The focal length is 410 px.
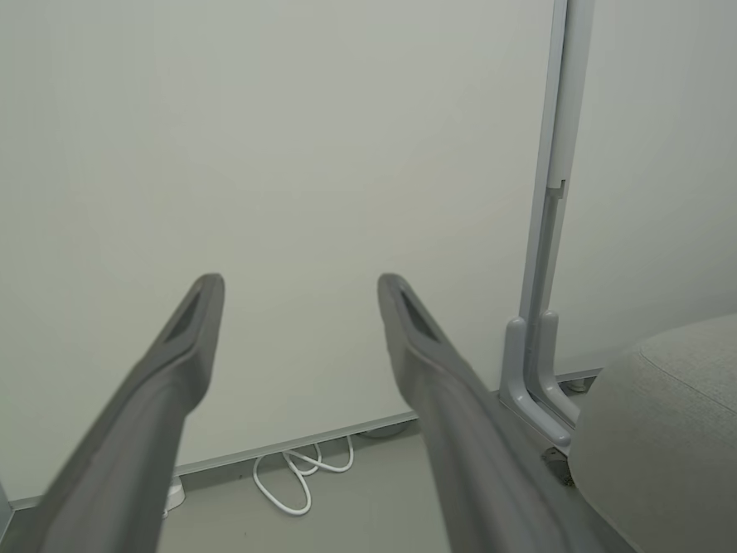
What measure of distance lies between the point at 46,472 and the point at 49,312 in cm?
28.2

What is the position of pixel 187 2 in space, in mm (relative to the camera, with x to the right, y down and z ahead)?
(-222, -341, 455)

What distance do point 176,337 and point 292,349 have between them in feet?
2.008

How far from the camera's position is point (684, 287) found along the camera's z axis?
0.998 m

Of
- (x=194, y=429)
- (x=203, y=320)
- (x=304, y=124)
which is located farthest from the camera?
(x=194, y=429)

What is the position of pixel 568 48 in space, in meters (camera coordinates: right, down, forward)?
(0.326, -0.374, 0.679)

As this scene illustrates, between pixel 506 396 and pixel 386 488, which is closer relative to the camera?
pixel 386 488

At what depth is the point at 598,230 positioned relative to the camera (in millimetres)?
838

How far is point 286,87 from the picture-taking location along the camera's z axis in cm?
53.4

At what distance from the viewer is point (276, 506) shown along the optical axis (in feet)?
2.299

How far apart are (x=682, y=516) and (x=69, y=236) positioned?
0.801 m

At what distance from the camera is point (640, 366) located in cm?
55.1

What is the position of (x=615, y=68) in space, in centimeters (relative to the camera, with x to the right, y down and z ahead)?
(42.4, -35.9, 72.2)

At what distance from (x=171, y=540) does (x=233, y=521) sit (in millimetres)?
101

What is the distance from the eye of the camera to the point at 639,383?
1.765 feet

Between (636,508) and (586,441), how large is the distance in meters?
0.094

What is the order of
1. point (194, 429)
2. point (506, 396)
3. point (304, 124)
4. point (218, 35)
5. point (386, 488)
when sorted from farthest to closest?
point (506, 396) > point (386, 488) > point (194, 429) > point (304, 124) > point (218, 35)

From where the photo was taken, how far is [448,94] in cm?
62.6

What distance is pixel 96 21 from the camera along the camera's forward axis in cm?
42.4

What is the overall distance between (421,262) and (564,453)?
0.436 meters

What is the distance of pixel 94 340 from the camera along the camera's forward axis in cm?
54.8
